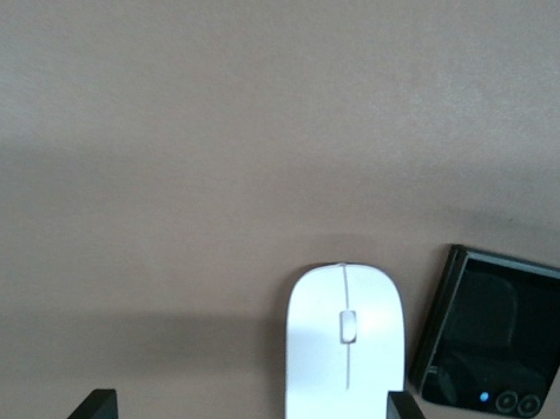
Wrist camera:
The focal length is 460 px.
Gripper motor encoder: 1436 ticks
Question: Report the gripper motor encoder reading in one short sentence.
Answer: The gripper motor encoder reads 1436 ticks.

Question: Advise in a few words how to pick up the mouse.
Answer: Grip its sides gently

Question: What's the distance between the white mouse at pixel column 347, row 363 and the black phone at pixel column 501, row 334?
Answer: 8.5 centimeters.

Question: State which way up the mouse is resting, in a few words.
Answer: Right side up

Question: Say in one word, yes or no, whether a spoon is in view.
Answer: No

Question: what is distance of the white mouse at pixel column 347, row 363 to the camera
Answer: 20.6 centimeters.

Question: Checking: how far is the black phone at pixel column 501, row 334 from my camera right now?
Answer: 22.7 centimeters.

